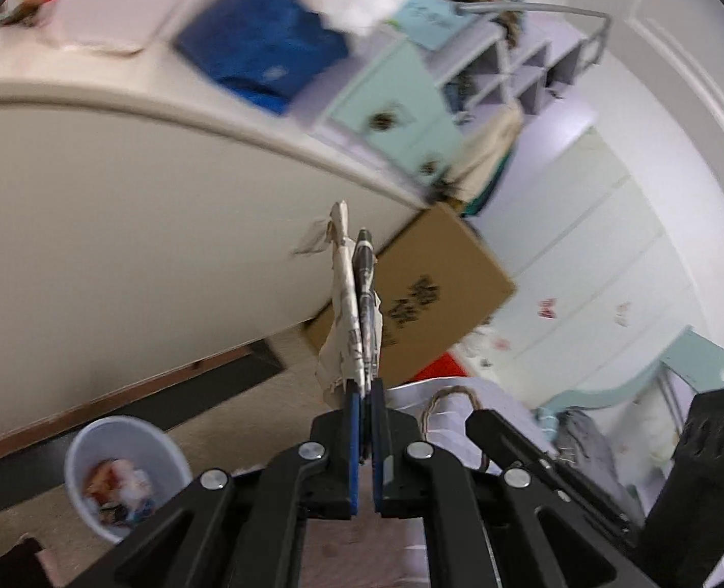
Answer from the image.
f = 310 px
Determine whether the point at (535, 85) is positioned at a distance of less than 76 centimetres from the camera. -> No
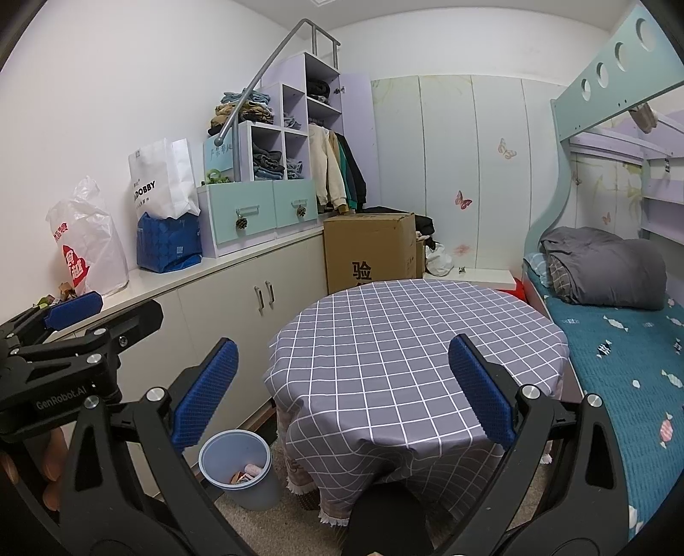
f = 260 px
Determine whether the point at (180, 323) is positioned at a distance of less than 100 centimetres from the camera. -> Yes
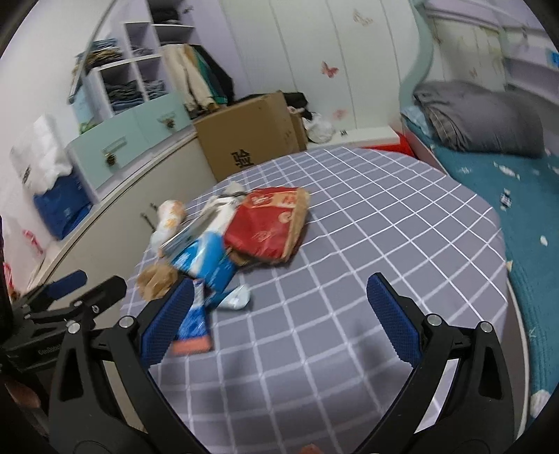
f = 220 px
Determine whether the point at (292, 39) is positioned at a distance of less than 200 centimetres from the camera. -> Yes
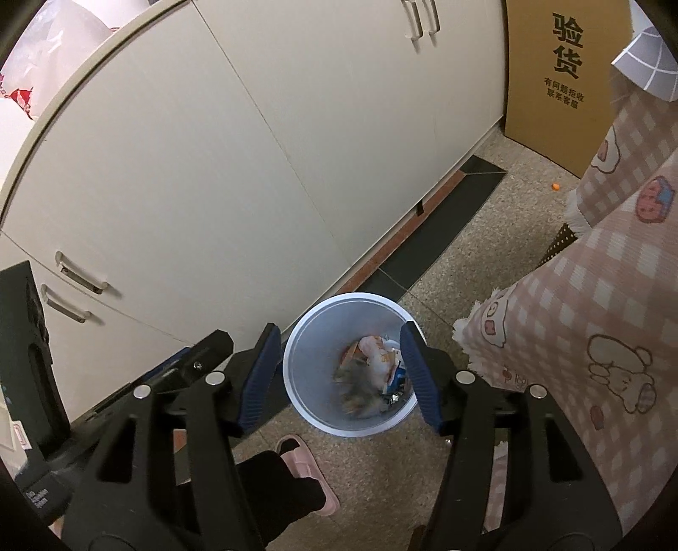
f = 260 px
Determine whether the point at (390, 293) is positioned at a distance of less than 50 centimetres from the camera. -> No
